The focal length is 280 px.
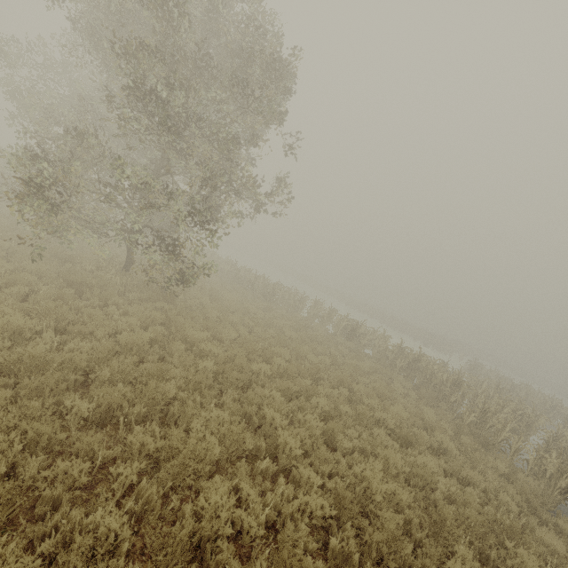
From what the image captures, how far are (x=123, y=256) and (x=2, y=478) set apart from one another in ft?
44.5

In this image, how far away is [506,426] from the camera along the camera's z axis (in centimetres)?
1014

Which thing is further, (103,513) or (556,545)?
(556,545)

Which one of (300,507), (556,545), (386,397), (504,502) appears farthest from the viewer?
(386,397)

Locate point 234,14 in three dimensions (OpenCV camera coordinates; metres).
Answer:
(-1.82, -9.95, 10.49)

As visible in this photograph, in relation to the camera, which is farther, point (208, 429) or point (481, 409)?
point (481, 409)

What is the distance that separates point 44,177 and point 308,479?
9694mm

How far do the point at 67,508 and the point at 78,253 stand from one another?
13.0 metres

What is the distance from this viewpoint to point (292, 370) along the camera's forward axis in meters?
9.24

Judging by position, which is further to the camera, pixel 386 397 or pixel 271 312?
pixel 271 312

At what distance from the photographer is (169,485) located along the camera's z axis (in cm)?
394

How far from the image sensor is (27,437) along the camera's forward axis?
3652mm

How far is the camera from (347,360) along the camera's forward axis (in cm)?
1337

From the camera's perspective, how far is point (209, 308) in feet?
40.4

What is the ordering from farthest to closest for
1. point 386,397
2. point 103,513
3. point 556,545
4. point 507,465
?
point 386,397
point 507,465
point 556,545
point 103,513

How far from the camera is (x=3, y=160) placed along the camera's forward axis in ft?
68.4

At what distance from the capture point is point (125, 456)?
14.3ft

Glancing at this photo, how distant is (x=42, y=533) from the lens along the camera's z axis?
9.84 feet

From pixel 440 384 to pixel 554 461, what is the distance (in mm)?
5420

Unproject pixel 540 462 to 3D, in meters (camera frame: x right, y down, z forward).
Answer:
(7.97, 5.54, 8.80)

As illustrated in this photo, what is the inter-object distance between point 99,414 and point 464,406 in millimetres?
12392

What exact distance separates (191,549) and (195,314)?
316 inches

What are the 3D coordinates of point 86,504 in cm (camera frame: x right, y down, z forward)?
(-250, 279, 360)
